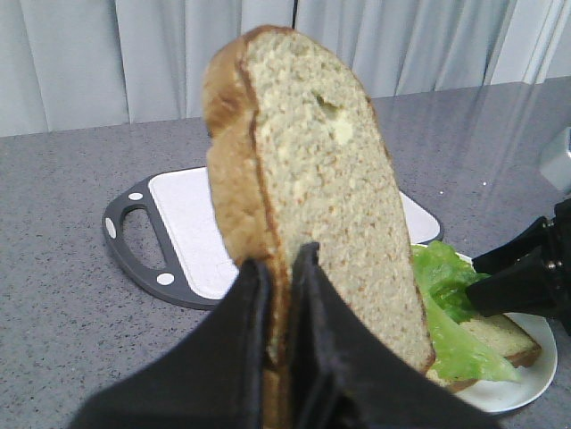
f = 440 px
point x=317, y=30 depth estimate (meters) ... 0.772
point x=314, y=268–point x=184, y=327 distance (meters) ... 0.288
distance from camera to point x=557, y=393 (meters) ... 0.340
measured distance point x=433, y=304 to point x=429, y=20 (meters) ... 0.690
point x=433, y=304 distance to camera (meters) ... 0.357
